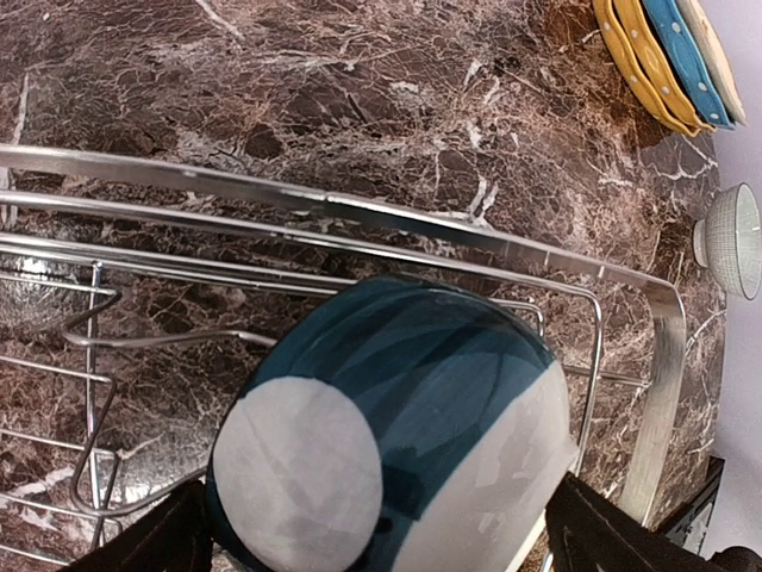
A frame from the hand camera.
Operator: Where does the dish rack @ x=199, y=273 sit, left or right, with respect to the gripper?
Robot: I'm going with left.
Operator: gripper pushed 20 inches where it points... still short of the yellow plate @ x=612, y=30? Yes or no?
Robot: No
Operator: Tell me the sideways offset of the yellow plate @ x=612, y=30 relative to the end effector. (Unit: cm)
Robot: Close to 19.0 centimeters right.
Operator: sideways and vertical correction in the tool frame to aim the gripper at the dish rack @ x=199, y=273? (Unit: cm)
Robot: Move the gripper 7.5 centimeters left and 2.7 centimeters up.
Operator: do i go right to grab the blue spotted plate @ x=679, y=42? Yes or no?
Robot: Yes
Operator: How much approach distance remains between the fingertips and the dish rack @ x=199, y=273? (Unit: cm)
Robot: 8.7 centimeters along the approach axis.
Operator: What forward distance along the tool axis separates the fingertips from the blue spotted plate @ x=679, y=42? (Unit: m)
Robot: Close to 0.191 meters.
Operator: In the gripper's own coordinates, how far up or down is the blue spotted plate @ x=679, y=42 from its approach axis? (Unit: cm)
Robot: Move the gripper 16.8 centimeters up.
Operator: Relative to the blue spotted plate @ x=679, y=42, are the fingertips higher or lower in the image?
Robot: The fingertips are lower in the image.
